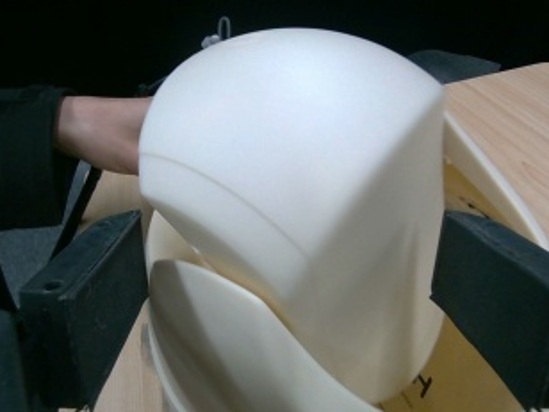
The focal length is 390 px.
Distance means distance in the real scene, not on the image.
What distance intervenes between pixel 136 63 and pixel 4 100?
1.111m

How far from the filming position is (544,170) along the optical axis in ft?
1.193

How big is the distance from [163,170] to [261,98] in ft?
0.103

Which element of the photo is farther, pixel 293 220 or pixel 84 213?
pixel 84 213

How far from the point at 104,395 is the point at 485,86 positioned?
513 millimetres

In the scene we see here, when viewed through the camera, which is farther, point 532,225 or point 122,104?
point 122,104

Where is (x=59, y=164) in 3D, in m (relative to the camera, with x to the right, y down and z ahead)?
(-0.135, -0.026, 0.237)

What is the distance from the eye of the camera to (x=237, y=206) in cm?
9.1

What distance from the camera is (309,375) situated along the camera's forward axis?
0.083m

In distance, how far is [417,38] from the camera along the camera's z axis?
162.7cm

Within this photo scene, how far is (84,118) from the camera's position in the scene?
0.244 metres

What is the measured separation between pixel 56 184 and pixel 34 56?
3.556 ft

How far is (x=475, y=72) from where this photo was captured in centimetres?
157.8

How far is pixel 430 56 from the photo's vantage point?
1677mm

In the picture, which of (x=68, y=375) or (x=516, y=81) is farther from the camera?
(x=516, y=81)

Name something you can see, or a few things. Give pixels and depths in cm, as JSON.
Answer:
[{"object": "white dome", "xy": [291, 191], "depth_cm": 9.2}]

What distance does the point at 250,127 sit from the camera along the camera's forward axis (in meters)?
0.097

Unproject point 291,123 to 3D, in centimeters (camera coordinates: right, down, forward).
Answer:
(0.4, -2.0, 9.7)
